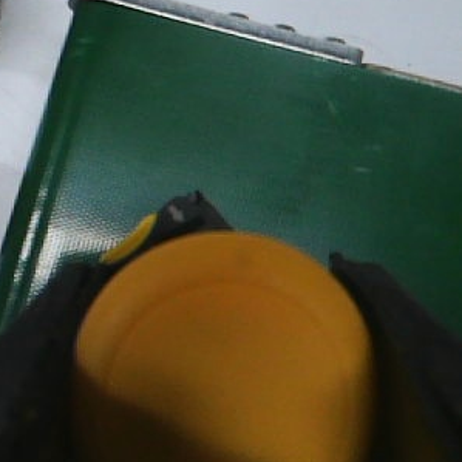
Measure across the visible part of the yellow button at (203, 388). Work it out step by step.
Actual span ≈ 3.9 cm
Opposite edges: (74, 388), (374, 388)
Apparent span = 374 - 74 = 300 px
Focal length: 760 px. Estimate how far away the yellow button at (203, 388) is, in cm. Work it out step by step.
Distance = focal length × actual span / apparent span = 760 × 3.9 / 300 = 9.9 cm
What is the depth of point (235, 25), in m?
0.20
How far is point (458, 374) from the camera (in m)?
0.09
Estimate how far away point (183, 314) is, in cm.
9.9
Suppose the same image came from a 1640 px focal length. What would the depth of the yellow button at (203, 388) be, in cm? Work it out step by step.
Distance = focal length × actual span / apparent span = 1640 × 3.9 / 300 = 21.3 cm
